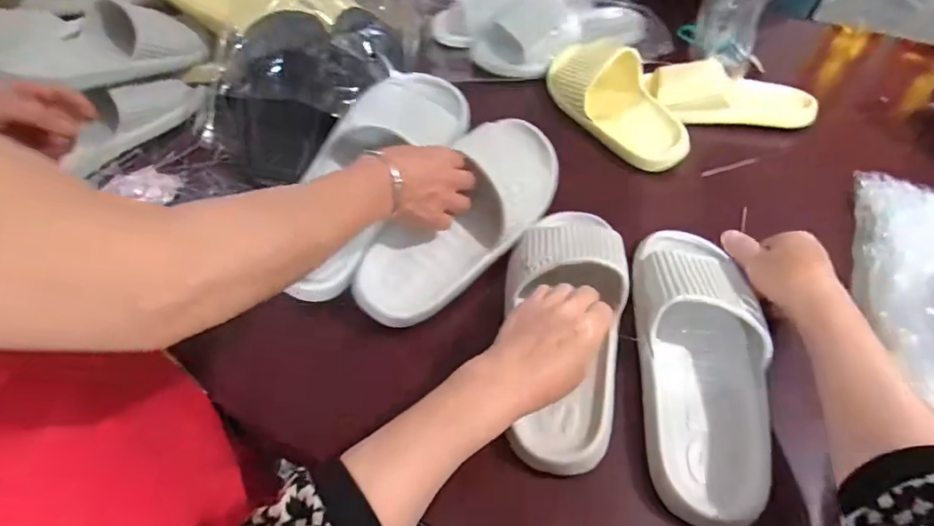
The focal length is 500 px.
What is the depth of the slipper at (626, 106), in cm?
64.9
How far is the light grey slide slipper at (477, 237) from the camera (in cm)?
49.2
